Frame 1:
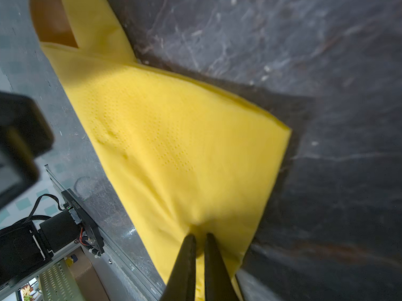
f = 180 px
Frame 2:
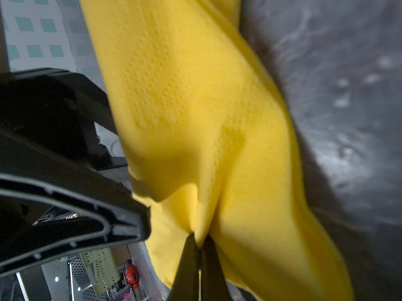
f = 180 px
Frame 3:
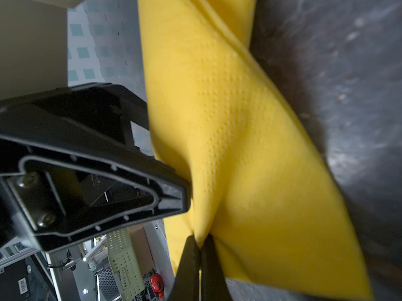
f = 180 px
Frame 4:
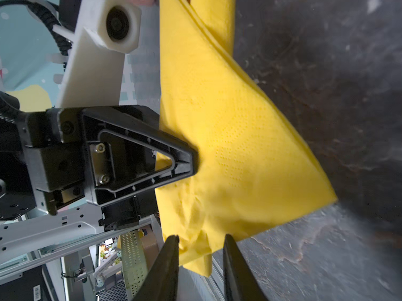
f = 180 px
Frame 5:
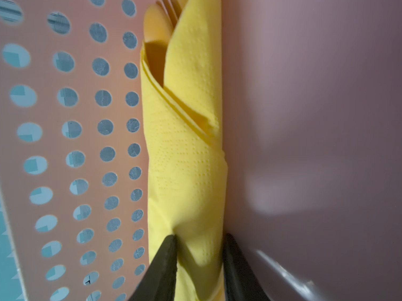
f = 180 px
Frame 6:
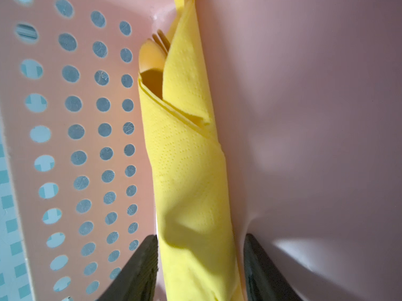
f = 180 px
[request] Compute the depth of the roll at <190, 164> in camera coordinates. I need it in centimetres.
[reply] Approximately 8.5 centimetres
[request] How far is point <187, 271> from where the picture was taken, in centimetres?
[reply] Approximately 9.7 centimetres
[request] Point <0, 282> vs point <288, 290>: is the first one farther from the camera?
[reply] Yes
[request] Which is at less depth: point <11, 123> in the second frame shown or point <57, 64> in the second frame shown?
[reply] Point <11, 123> in the second frame shown
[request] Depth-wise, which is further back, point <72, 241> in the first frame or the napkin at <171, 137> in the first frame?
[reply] Point <72, 241> in the first frame
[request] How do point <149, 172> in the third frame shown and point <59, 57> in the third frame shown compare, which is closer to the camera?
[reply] Point <149, 172> in the third frame shown
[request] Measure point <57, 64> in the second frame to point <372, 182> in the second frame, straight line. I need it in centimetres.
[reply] Approximately 72.5 centimetres
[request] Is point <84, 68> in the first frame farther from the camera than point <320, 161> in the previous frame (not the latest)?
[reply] Yes
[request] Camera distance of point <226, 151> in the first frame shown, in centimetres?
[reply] Approximately 6.4 centimetres
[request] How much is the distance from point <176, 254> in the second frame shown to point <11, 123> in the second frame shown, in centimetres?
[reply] Approximately 10.2 centimetres
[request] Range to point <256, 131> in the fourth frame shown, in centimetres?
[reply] Approximately 8.5 centimetres
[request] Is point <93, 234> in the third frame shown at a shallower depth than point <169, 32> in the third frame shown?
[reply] No
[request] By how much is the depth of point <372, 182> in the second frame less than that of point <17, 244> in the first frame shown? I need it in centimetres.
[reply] 26.3 centimetres
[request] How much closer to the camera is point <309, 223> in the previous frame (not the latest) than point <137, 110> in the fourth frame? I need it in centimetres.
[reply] 8.4 centimetres
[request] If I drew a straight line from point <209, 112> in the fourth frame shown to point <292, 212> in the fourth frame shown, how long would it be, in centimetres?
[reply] Approximately 6.2 centimetres
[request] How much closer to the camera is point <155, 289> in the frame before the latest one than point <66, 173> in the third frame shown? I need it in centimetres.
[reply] 2.6 centimetres
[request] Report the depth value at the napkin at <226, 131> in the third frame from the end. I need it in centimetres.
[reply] Approximately 9.3 centimetres
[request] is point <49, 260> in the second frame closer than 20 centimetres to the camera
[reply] Yes
